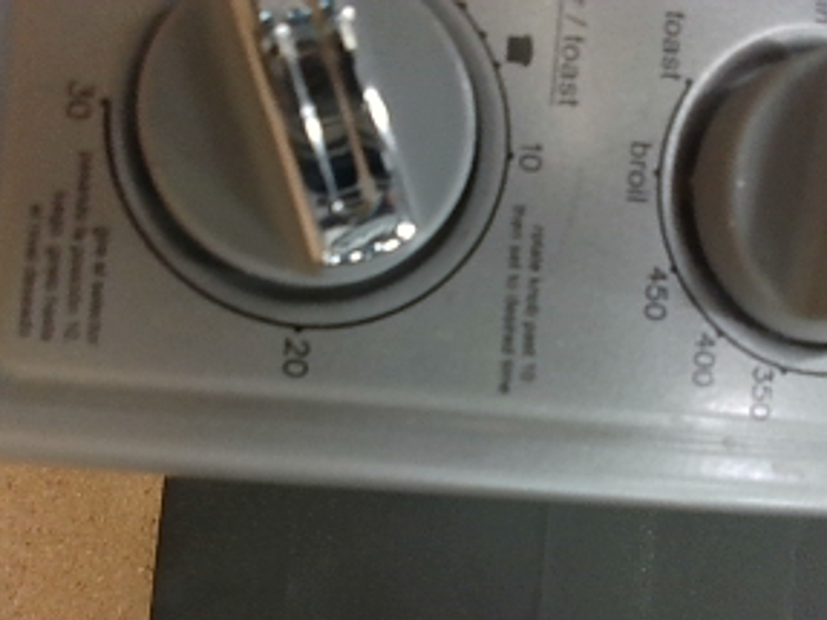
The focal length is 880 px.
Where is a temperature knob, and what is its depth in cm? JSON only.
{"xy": [816, 188], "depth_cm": 9.8}
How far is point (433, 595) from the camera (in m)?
0.445
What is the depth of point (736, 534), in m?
0.443
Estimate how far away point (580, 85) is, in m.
0.101
